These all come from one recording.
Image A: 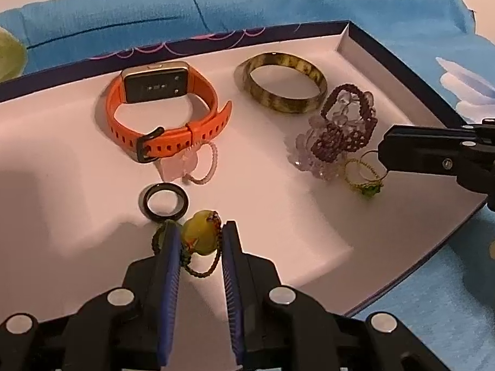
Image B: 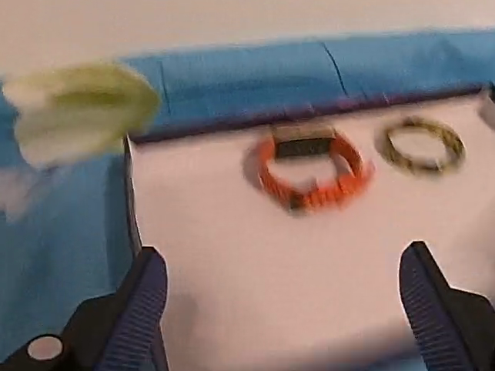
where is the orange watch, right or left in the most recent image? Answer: right
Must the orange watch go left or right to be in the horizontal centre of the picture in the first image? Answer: right
